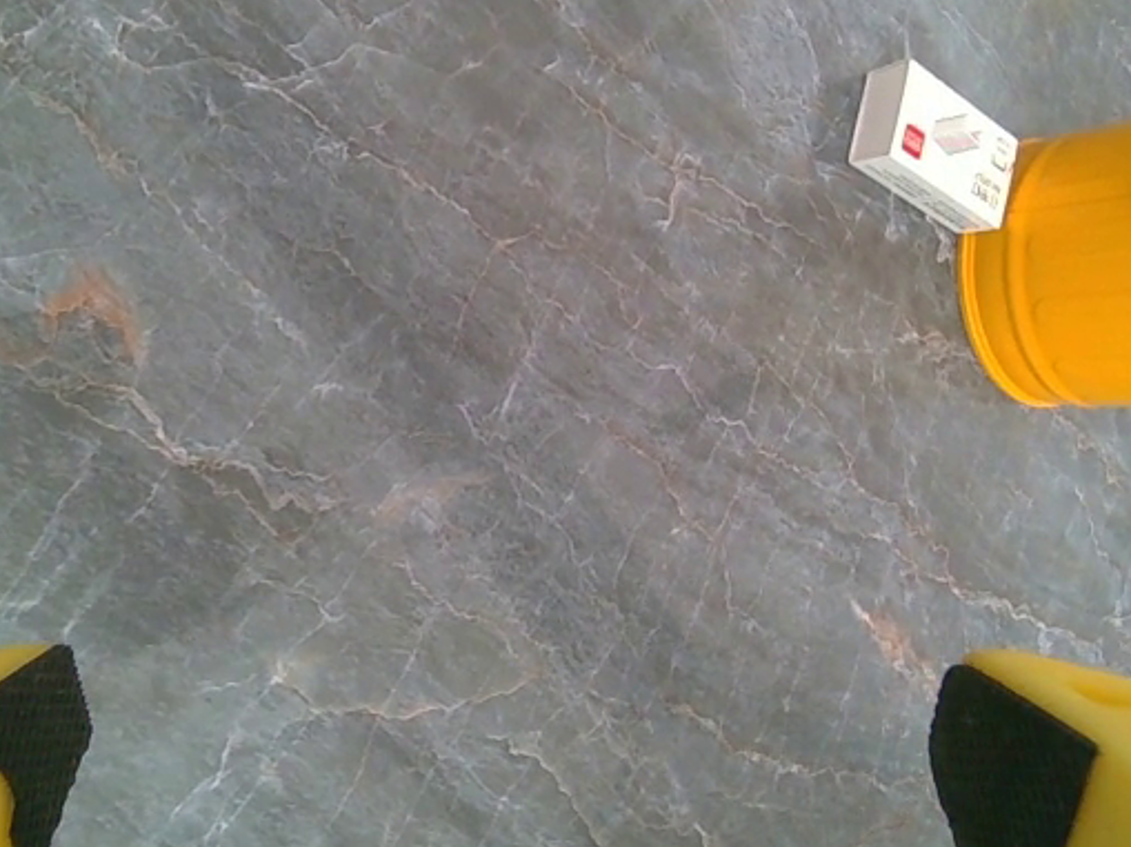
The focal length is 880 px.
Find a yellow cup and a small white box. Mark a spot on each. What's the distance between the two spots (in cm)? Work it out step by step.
Yellow cup: pixel (1089, 299), depth ≈ 24.7 cm
Small white box: pixel (921, 143), depth ≈ 24.9 cm
Difference in the image plane ≈ 6.5 cm
Depth difference = 24.9 - 24.7 = 0.2 cm
Total distance = √(difference in the image plane² + depth difference²) = √(6.5² + 0.2²) = 6.5 cm
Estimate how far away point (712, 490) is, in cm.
23.2
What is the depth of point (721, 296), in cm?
23.3
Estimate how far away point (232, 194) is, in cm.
17.3
